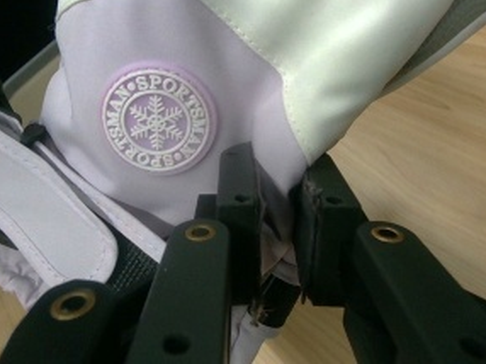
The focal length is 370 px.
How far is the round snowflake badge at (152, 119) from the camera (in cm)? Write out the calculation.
True span: about 2.6 cm
Edge pixels: (104, 119), (214, 119)
Span in pixels = 214 - 104 = 110 px
Depth = focal length * true span / span in pixels = 370 * 2.6 / 110 = 8.7 cm
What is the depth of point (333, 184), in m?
0.080
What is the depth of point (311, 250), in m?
0.078
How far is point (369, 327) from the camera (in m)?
0.069
